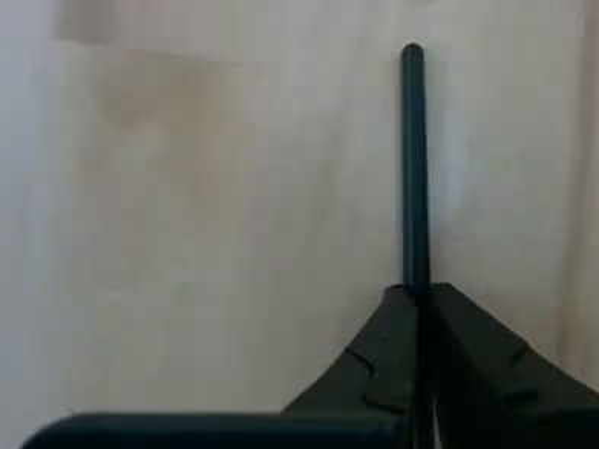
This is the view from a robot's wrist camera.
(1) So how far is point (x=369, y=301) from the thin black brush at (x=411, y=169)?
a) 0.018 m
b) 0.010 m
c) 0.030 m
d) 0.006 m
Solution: c) 0.030 m
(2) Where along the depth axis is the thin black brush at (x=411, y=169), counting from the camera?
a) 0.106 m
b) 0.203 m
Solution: a) 0.106 m
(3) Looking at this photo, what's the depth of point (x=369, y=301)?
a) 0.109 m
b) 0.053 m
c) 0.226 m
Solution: a) 0.109 m
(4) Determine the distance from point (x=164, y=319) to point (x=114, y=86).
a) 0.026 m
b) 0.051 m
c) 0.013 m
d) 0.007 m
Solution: b) 0.051 m
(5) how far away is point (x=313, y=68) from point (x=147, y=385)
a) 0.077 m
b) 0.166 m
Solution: a) 0.077 m
